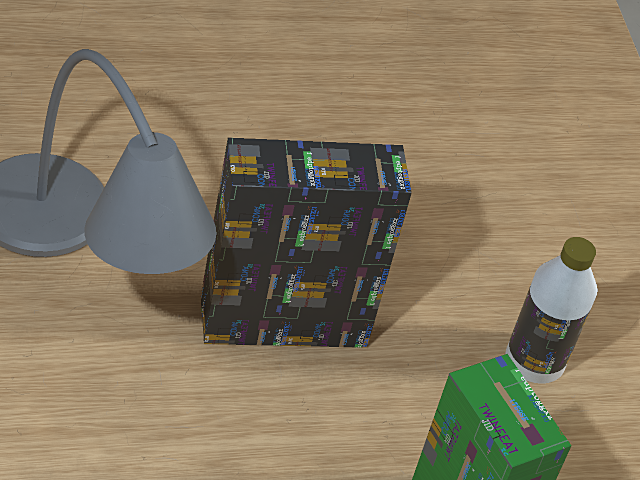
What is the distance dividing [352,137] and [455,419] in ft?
1.634

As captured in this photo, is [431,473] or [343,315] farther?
[343,315]

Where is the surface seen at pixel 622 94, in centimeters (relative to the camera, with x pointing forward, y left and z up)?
(199.7, -34.5, 16.6)

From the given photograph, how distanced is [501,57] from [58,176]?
1.822 ft

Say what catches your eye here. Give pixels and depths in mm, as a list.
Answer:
- box (302, 242): 1562 mm

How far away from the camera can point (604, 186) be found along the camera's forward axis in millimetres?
1891

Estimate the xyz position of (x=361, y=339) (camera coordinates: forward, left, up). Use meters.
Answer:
(1.677, -0.040, -0.095)

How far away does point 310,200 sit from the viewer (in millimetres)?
1522

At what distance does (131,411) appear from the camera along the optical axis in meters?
1.593

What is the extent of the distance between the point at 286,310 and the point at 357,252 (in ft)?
0.327

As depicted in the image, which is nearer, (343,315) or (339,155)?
(339,155)

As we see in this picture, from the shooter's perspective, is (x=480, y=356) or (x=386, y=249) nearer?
(x=386, y=249)

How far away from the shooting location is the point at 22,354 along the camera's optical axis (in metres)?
1.617

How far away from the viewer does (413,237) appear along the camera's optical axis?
1795 millimetres

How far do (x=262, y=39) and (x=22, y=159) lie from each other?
0.343 meters

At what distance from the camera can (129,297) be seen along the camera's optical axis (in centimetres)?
168.2

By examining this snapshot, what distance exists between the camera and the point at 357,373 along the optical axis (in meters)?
1.665

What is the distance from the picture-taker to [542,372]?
5.511 feet
